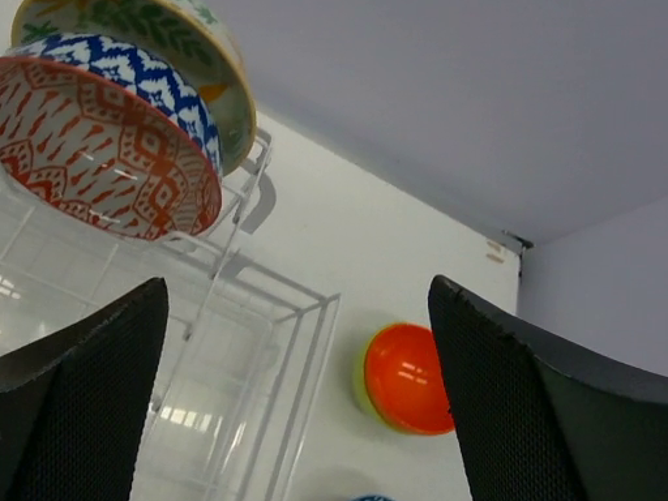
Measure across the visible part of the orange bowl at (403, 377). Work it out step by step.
Real size ≈ 10.5 cm
Opposite edges: (391, 325), (417, 433)
Size in the image = sqrt((417 - 391)^2 + (433 - 325)^2) = 111 px
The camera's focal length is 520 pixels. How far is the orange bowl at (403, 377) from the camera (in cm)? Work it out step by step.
Distance = focal length * real size / size in the image = 520 * 10.5 / 111 = 49.2 cm
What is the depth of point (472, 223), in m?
0.734
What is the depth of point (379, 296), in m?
0.611
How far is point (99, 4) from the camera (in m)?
0.225
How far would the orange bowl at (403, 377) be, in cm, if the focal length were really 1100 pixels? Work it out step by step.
Distance = focal length * real size / size in the image = 1100 * 10.5 / 111 = 104.1 cm
